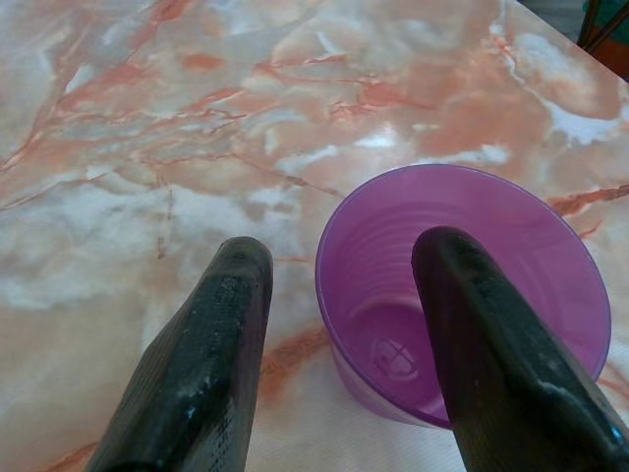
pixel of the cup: x=551, y=246
